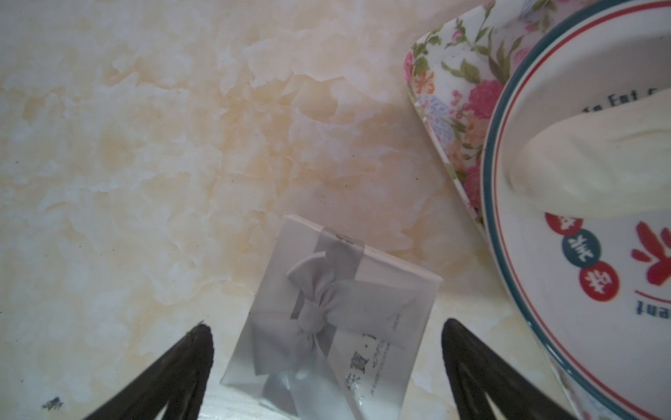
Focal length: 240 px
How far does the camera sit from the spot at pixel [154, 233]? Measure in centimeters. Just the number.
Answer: 15.2
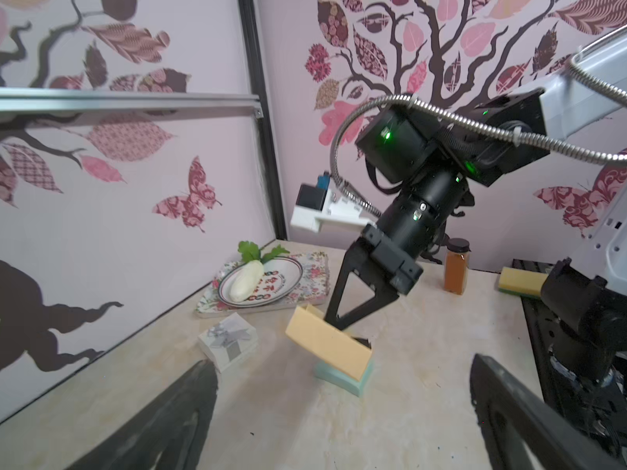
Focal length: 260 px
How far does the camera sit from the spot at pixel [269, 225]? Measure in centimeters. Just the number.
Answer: 92.6
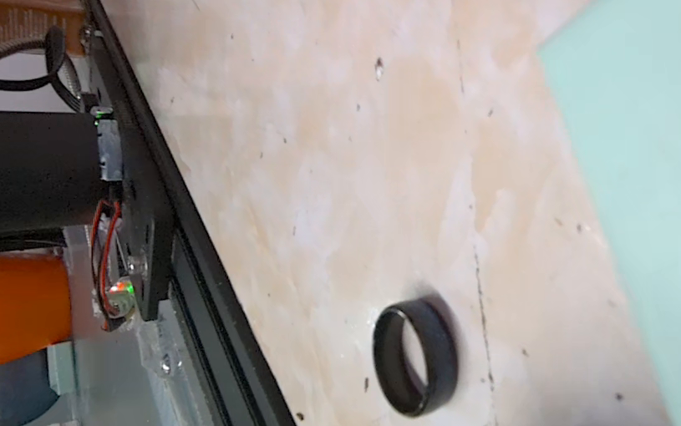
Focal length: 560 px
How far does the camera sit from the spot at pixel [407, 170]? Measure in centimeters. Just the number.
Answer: 13.1
